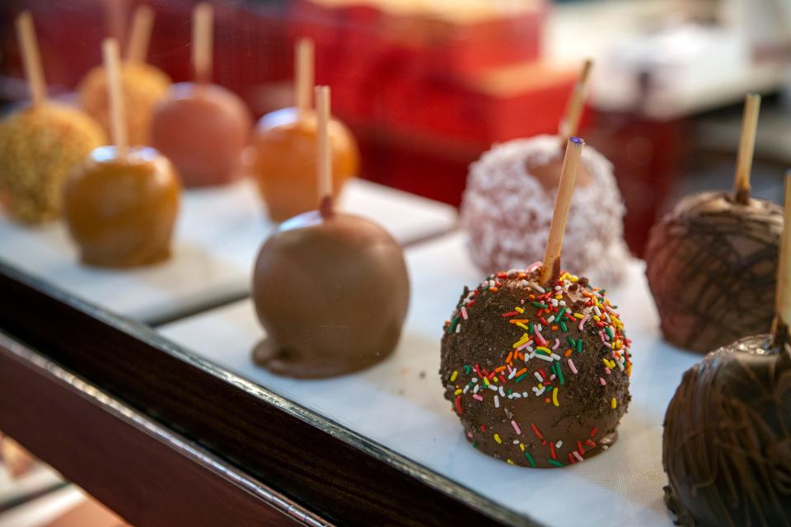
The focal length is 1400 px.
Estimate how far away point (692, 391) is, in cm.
58.1
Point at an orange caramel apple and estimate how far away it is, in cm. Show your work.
Location: (122, 207)
Opposite edges: (109, 267), (136, 148)
Size in the image = √((136 - 109)² + (267 - 148)²) = 122 px
Physical size ≈ 7.5 cm
Depth = focal length · physical size / size in the image = 1400 · 7.5 / 122 = 86.1 cm
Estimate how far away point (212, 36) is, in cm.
82.5
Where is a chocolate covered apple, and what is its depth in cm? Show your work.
Location: (539, 357)
Opposite edges: (531, 466), (571, 140)
Size in the image = √((571 - 531)² + (466 - 140)²) = 328 px
Physical size ≈ 14.8 cm
Depth = focal length · physical size / size in the image = 1400 · 14.8 / 328 = 63.2 cm
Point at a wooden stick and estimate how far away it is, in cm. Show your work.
Location: (561, 212)
Opposite edges: (545, 284), (576, 137)
Size in the image = √((576 - 545)² + (284 - 137)²) = 150 px
Physical size ≈ 6.6 cm
Depth = focal length · physical size / size in the image = 1400 · 6.6 / 150 = 61.6 cm
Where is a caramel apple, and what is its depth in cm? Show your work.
Location: (327, 286)
Opposite edges: (325, 375), (327, 89)
Size in the image = √((327 - 325)² + (375 - 89)²) = 286 px
Physical size ≈ 14.7 cm
Depth = focal length · physical size / size in the image = 1400 · 14.7 / 286 = 72.0 cm
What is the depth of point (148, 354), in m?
0.70
